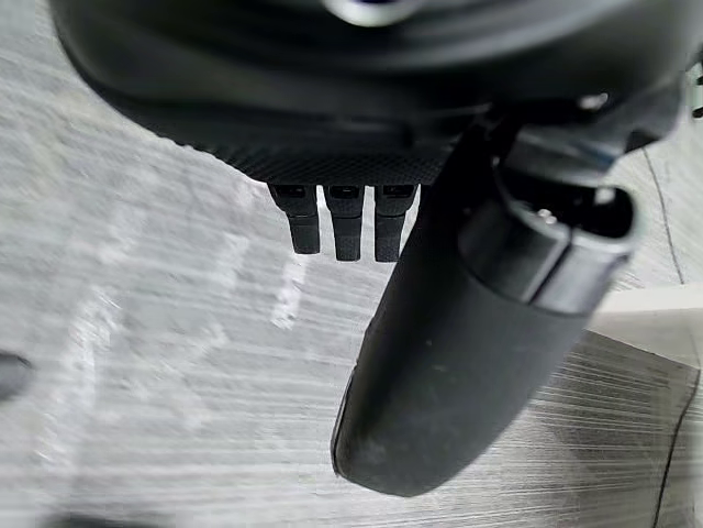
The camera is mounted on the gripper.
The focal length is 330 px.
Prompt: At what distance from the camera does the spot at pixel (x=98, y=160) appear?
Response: The spot at pixel (x=98, y=160) sits about 48.5 centimeters away.

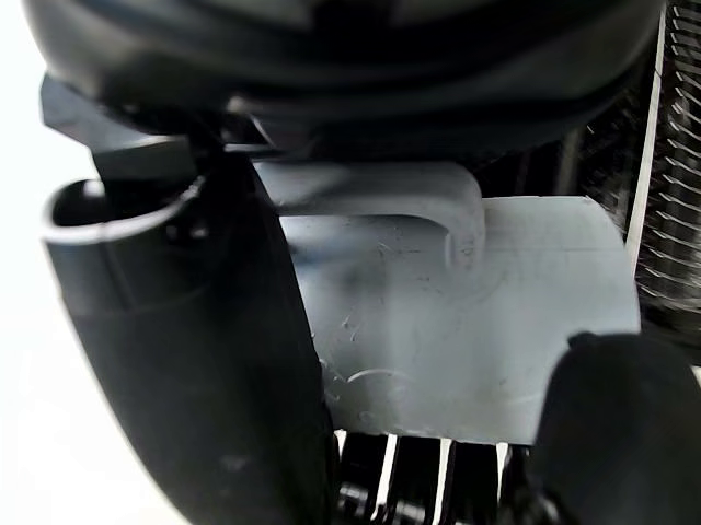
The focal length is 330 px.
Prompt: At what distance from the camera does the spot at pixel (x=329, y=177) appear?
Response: The spot at pixel (x=329, y=177) sits about 7.8 centimeters away.

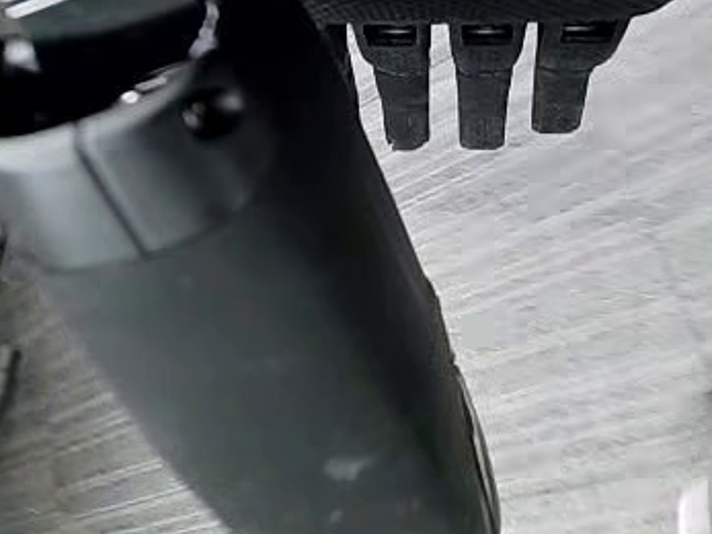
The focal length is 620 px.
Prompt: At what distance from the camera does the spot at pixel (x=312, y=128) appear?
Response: The spot at pixel (x=312, y=128) sits about 6.0 centimeters away.

